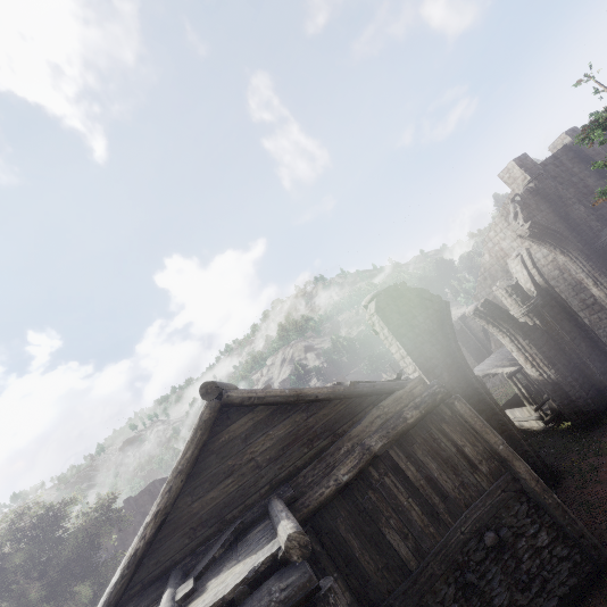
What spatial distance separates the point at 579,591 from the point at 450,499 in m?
3.01

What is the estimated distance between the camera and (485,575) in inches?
300

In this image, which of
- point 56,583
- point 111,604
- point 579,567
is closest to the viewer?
point 111,604

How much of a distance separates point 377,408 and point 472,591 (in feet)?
13.1

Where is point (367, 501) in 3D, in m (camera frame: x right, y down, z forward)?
(1.41, 4.35, 7.97)

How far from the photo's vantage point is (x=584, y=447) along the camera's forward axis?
12.7 metres

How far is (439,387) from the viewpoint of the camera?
9.08m

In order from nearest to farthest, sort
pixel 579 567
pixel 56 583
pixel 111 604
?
pixel 111 604, pixel 579 567, pixel 56 583

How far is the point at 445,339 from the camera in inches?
526

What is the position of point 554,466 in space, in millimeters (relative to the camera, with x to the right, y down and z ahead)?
(8934, 5824, 12844)

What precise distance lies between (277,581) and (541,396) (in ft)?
62.9

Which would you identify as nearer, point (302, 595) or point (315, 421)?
point (302, 595)

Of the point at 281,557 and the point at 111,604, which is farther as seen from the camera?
the point at 111,604

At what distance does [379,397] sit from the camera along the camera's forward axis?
9.00 meters

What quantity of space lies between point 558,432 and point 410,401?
10275mm

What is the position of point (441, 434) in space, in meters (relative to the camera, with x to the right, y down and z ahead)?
(3.30, 3.14, 8.64)

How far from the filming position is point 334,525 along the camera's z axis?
7809mm

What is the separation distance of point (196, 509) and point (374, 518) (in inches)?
150

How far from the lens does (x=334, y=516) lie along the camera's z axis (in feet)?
25.9

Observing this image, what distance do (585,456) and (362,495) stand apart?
359 inches

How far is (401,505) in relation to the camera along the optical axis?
7.98m

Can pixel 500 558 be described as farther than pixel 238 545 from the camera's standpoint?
Yes

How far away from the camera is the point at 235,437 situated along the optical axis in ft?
27.1
